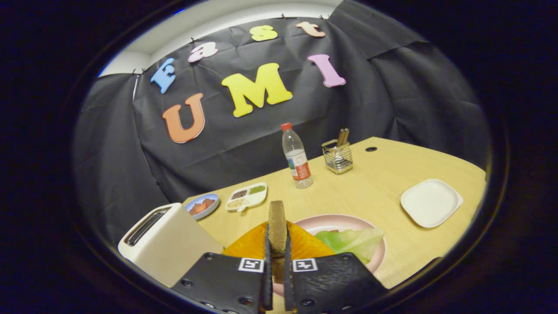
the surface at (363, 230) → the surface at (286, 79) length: 870 mm
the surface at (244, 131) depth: 747 mm
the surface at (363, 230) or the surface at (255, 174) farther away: the surface at (255, 174)
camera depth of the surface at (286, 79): 705 mm
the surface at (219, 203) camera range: 520 mm
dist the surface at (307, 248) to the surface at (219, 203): 539 mm
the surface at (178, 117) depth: 663 mm
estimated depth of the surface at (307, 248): 82 mm
